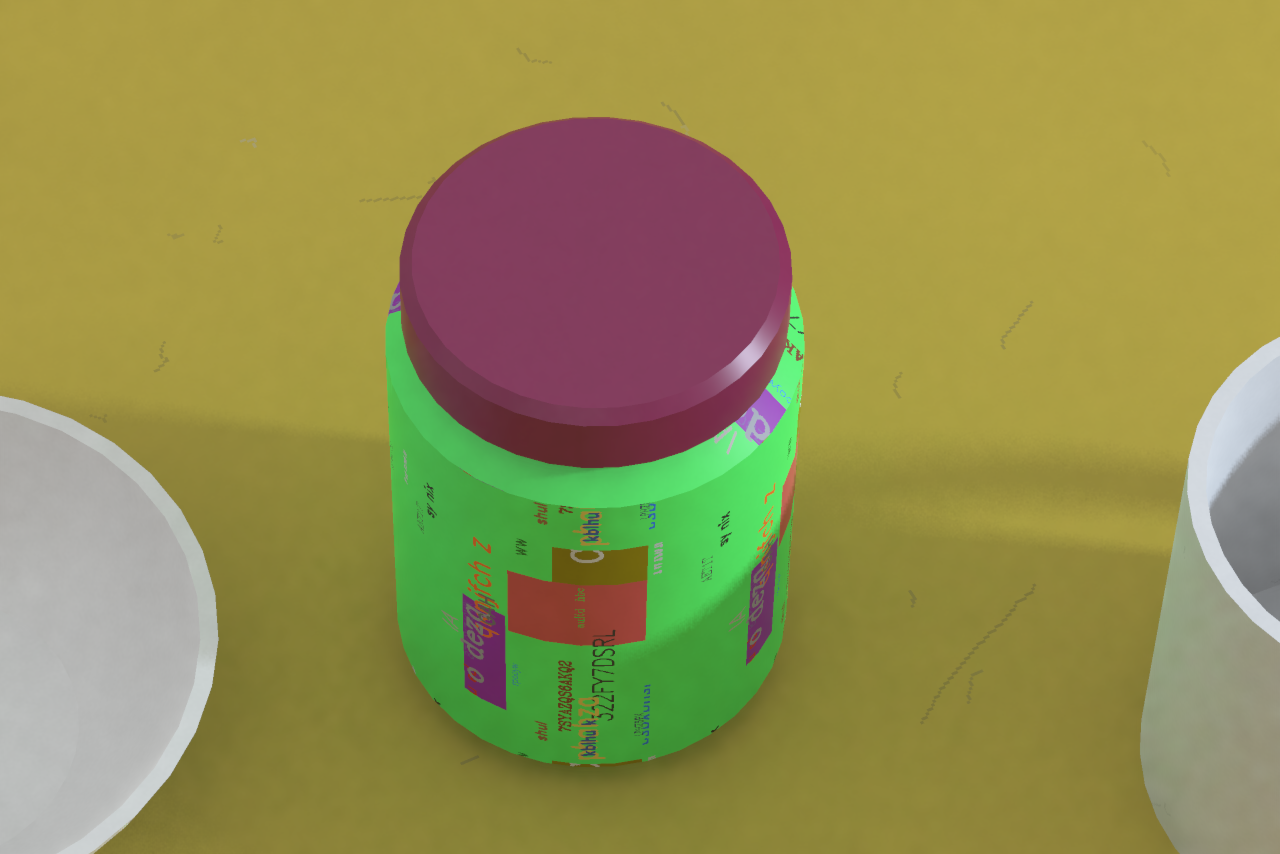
the jar width, estimated: 6.6cm.
camera depth of the jar: 75.2cm.
